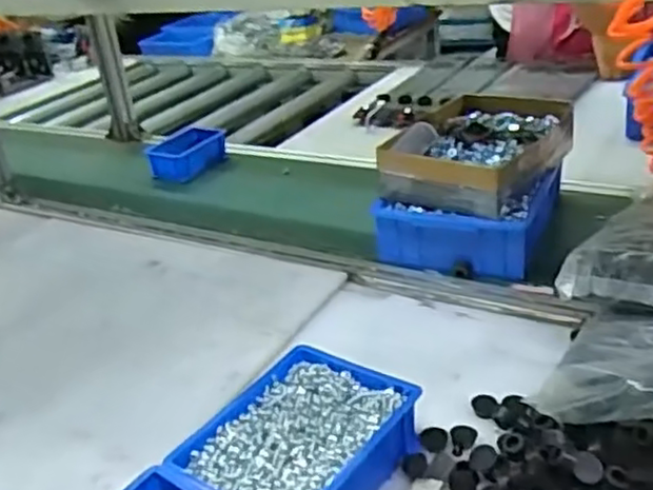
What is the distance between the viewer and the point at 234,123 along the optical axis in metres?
1.92

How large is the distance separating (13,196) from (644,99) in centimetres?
115.6

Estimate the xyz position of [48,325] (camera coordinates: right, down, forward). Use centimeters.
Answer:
(-36.0, 10.3, 92.0)

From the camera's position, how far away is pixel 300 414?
2.199 ft

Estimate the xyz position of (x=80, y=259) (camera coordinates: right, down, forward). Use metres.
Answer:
(-0.377, 0.022, 1.088)

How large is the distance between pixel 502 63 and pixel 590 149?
571 mm

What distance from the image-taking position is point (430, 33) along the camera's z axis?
8.770 ft

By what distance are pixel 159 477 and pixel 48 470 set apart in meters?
0.17

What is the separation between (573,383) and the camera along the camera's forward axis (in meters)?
0.65

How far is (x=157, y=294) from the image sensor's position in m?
0.97

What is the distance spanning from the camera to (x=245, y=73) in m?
2.22

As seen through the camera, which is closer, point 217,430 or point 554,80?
point 217,430

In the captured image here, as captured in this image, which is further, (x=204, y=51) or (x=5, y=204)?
(x=204, y=51)

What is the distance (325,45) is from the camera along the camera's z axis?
7.382ft

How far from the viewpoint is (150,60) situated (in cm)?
240.9

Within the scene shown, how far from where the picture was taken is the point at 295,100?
1980 mm

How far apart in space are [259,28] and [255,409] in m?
1.95

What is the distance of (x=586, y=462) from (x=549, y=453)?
0.096 feet

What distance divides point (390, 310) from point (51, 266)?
52.0 cm

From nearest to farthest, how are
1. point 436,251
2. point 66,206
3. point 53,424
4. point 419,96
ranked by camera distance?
1. point 53,424
2. point 436,251
3. point 66,206
4. point 419,96

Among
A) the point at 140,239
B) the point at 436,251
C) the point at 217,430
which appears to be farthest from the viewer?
the point at 140,239

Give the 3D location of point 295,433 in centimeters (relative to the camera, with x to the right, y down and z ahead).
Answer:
(-2.8, 17.0, 65.1)
